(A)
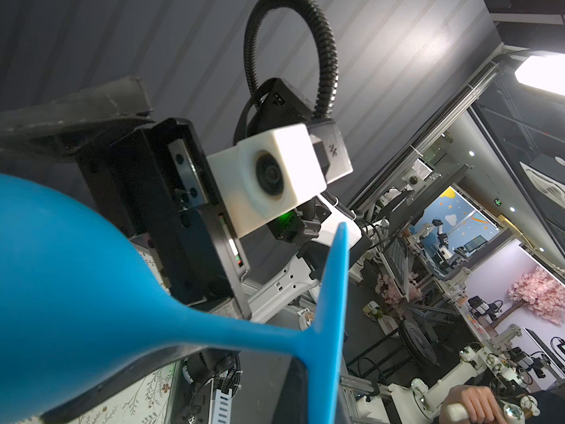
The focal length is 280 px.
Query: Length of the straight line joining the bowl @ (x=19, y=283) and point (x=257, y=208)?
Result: About 8.7 cm.
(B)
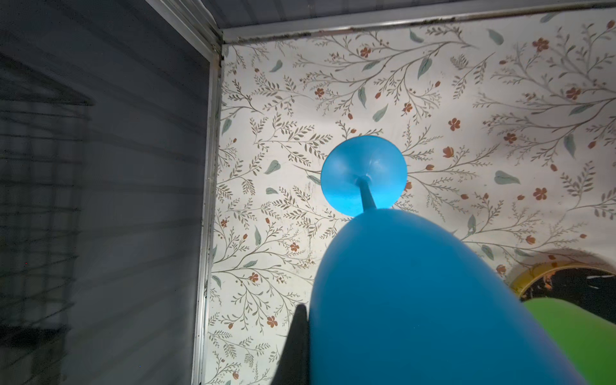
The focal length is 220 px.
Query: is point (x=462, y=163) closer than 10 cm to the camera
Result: No.
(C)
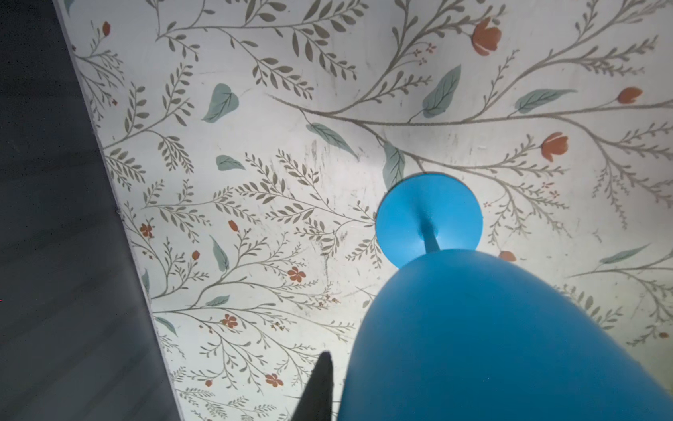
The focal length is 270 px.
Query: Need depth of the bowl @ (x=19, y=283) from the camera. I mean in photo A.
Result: About 7.7 cm.
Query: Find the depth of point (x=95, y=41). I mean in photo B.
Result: About 25.9 cm.
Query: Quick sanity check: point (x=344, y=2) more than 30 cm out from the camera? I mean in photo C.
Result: No.
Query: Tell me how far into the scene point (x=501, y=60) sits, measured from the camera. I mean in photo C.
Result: About 15.0 cm.
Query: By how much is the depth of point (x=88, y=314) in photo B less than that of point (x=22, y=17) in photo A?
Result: 26.4 cm.
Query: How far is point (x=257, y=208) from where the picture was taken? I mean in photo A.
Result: About 14.3 cm.
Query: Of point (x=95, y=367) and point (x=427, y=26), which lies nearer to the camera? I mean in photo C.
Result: Point (x=427, y=26).
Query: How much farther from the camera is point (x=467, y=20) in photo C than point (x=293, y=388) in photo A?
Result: 7.2 cm.
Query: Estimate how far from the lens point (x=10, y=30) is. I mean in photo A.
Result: About 53.4 cm.
